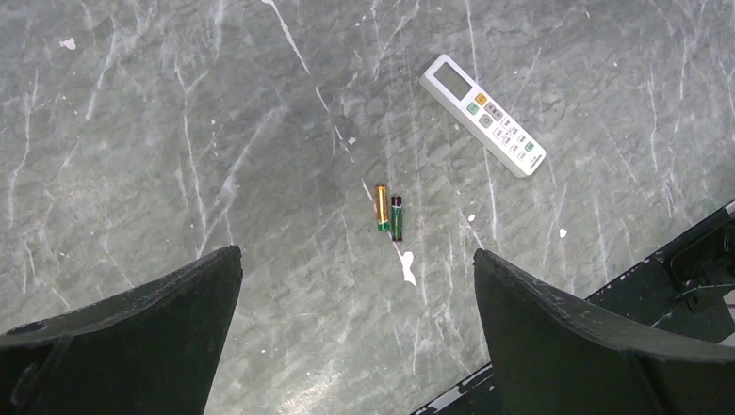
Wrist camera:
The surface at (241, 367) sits 14 inches from the camera.
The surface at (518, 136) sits 16 inches from the camera.
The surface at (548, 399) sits 3 inches from the camera.
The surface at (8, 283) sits 13 inches from the camera.
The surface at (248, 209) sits 14 inches from the camera.
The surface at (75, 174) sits 13 inches from the camera.
